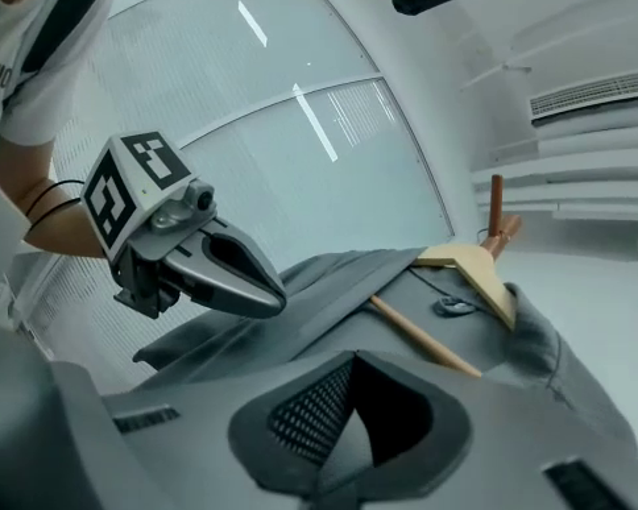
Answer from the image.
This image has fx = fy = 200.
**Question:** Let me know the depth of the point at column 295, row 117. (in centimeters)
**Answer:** It's about 68.6 cm away.

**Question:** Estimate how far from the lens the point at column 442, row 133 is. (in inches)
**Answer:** Looks like 32.6 in.

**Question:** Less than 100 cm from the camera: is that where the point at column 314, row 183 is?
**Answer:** Yes.

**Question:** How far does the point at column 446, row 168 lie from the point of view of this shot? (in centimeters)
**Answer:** Estimated at 88.8 cm.

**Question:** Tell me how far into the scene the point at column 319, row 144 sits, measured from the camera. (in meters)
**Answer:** Roughly 0.730 m from the viewpoint.

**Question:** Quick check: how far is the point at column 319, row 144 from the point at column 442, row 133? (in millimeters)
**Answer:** They're about 681 mm apart.

